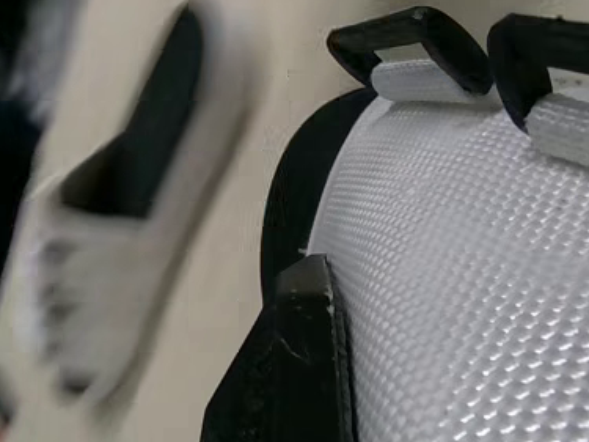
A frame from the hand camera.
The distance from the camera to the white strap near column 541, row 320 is 61 millimeters.
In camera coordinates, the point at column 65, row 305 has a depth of 350 millimeters.
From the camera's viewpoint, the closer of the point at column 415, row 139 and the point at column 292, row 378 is the point at column 292, row 378.
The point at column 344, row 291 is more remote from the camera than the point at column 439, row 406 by 26 millimeters.
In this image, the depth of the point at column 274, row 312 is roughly 79 millimeters.
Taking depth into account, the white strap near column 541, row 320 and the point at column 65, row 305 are 330 millimeters apart.
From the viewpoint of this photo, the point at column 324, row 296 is 81 millimeters away.
